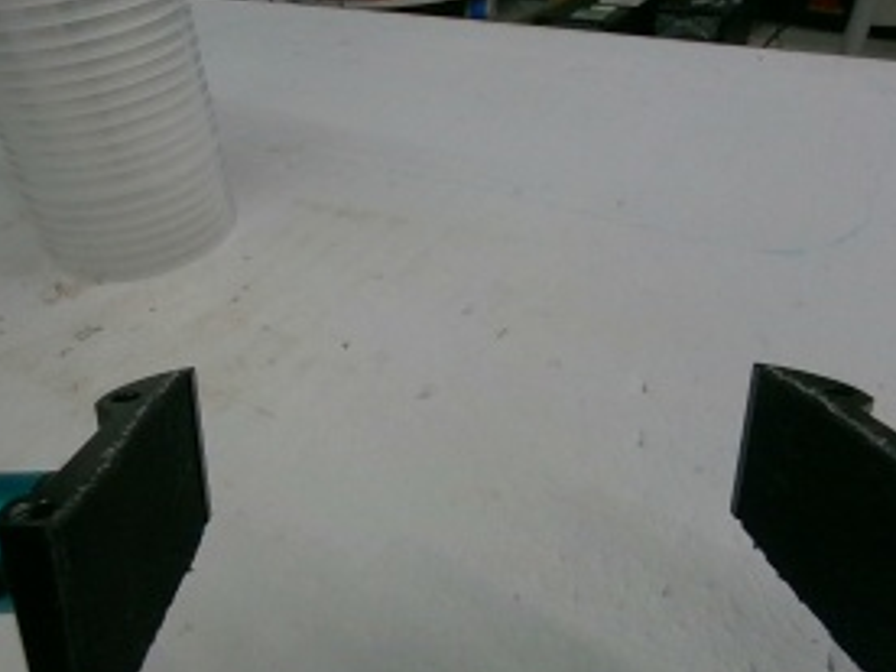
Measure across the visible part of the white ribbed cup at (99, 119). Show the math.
True span ≈ 6.6 cm
Edges: (0, 140), (210, 96)
Span in pixels = √((210 − 0)² + (140 − 96)²) = 215 px
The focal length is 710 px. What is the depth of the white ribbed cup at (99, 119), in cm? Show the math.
Distance from the camera = focal length × true span / span in pixels = 710 × 6.6 / 215 = 21.8 cm
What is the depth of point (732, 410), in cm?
17.3
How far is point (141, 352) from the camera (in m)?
0.20
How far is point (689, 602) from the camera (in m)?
0.13
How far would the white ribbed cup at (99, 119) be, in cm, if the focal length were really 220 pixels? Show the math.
Distance from the camera = focal length × true span / span in pixels = 220 × 6.6 / 215 = 6.8 cm
